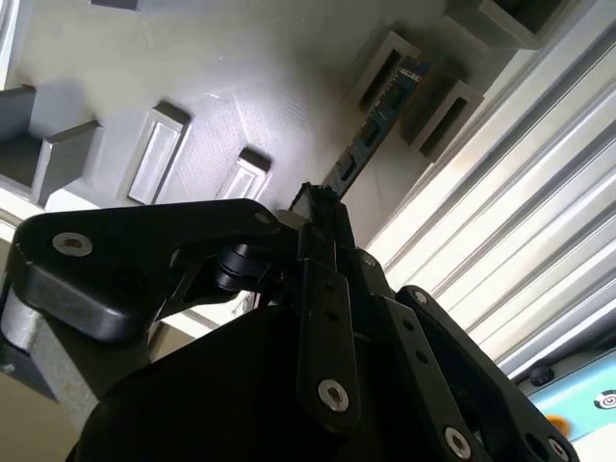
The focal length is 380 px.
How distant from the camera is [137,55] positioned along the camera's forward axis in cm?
18.0

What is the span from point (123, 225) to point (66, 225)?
0.035 feet

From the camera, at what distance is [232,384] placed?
0.066 meters

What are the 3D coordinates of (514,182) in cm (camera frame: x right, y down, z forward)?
(11.7, -2.7, 21.2)

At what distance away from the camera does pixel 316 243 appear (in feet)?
0.373

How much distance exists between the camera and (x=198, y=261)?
93 millimetres

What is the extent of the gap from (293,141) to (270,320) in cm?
13.1

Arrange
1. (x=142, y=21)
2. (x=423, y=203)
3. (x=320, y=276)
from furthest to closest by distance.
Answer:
(x=423, y=203) → (x=142, y=21) → (x=320, y=276)

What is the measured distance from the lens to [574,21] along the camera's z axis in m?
0.175

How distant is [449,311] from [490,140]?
0.116 meters

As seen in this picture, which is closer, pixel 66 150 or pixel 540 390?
pixel 66 150

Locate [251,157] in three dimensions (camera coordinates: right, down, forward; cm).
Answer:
(-2.9, -3.8, 19.8)

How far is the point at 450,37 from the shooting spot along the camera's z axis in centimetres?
17.4

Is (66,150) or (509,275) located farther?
(509,275)

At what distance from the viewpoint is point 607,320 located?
0.256 metres

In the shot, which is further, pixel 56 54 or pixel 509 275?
pixel 509 275

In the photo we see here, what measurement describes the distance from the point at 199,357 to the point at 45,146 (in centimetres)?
14.7

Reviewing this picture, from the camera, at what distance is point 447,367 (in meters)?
0.098

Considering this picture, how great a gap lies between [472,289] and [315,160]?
136 millimetres

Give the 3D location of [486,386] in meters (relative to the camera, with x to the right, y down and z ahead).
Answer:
(0.042, 0.037, 0.089)

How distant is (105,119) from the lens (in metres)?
0.195

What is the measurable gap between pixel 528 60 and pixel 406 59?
0.076 m

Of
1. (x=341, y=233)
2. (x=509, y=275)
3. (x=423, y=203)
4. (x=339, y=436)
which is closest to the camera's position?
(x=339, y=436)
